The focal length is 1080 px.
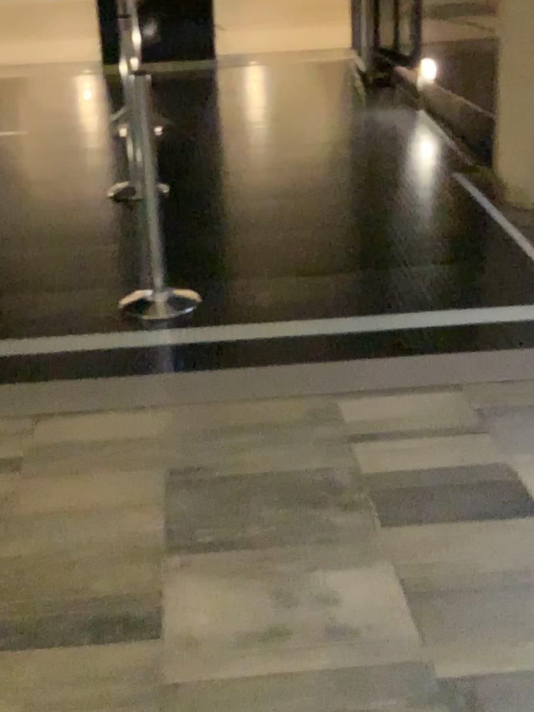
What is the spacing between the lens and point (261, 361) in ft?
13.6

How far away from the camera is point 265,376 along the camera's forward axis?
13.2 feet

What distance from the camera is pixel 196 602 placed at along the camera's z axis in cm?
270

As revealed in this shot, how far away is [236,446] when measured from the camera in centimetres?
351

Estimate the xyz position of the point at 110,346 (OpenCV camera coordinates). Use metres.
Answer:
(-0.62, -0.04, 4.29)

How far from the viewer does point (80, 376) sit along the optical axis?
4.09 metres

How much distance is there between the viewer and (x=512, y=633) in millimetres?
2531

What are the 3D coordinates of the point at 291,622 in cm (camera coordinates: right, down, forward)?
(6, 63, 261)

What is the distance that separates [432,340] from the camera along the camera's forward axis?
421 cm

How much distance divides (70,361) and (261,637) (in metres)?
1.91

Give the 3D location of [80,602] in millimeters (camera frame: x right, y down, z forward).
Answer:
(-464, 612, 2710)

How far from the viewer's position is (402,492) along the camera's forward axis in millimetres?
3182

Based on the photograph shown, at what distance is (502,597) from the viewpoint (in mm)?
2662
